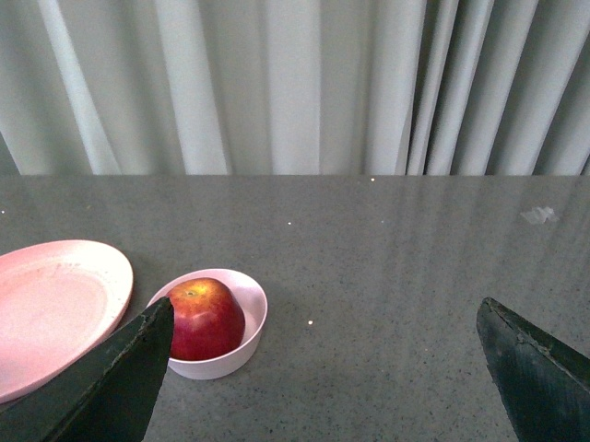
How far are the fingers' ends from the bowl near [249, 294]? Reply in plain English.
Measured at the fingertips, my distance to the bowl near [249, 294] is 320 mm.
Please report the left/right offset of the apple near [209, 321] from the gripper. Reply in plain English.
The TCP must translate sideways to align with the apple near [209, 321], by 86 mm to the left.
How far off is the apple near [209, 321] from whoever took this picture? Reply in plain English.
Measured from the camera, the apple near [209, 321] is 332 mm away.
